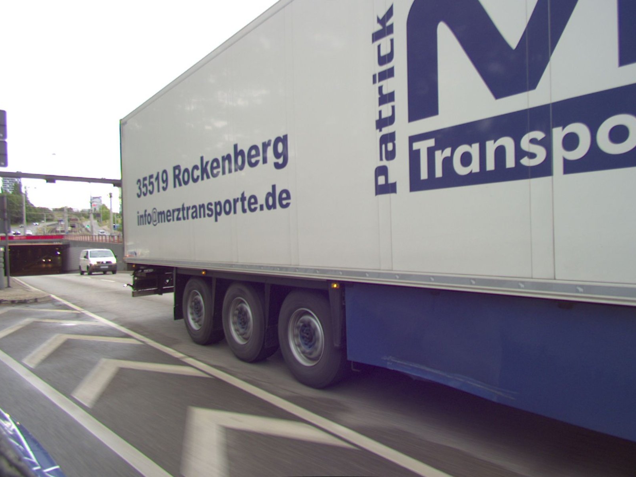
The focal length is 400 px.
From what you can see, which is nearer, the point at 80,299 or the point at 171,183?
the point at 171,183

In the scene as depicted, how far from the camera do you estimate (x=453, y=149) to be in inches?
107

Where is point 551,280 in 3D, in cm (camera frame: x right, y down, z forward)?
(135, 23, 224)

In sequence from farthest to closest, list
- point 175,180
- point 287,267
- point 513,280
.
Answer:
point 175,180 > point 287,267 > point 513,280

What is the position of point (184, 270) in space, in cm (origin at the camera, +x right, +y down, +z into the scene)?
(-203, 47, 616)

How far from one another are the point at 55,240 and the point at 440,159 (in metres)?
88.0

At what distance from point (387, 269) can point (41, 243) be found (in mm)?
74229

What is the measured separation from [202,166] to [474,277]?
4135 mm

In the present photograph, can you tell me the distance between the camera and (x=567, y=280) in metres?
2.18

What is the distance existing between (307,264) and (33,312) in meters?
8.81

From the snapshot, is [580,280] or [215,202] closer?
[580,280]

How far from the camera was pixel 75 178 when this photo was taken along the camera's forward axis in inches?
925

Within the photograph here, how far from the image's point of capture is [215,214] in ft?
17.5

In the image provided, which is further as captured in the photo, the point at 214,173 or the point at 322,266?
the point at 214,173

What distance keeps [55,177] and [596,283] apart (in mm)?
26573

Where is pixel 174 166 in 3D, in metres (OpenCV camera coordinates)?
(-2.22, -1.08, 6.26)

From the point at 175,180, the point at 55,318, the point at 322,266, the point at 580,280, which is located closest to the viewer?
the point at 580,280

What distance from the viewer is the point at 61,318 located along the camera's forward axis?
8.70m

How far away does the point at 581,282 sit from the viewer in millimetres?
2142

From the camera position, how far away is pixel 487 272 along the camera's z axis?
8.12ft

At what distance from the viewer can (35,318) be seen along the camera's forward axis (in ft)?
28.6

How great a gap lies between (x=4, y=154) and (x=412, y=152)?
26153 mm

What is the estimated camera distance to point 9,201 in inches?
683
